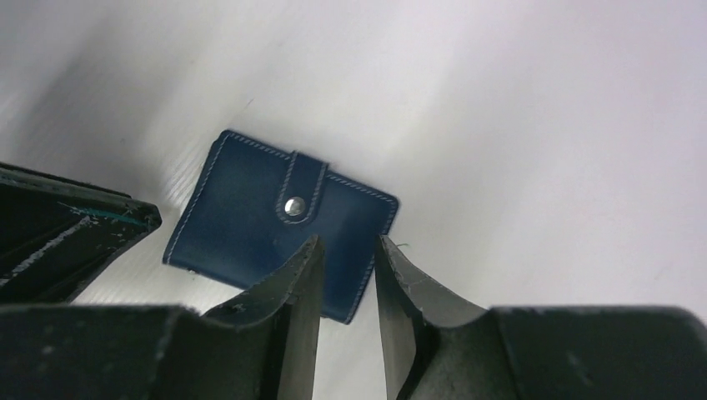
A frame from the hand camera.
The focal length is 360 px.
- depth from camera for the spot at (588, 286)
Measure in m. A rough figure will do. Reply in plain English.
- As far as I can tell, the spot at (588, 286) is 0.24 metres from the camera.
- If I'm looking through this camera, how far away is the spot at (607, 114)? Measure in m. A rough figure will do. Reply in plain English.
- The camera is separated from the spot at (607, 114) by 0.25 metres.
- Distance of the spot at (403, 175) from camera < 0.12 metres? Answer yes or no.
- No
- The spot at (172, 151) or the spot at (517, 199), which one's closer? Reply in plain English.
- Out of the spot at (517, 199) and the spot at (172, 151), closest to the camera is the spot at (172, 151).
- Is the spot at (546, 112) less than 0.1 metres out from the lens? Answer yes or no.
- No
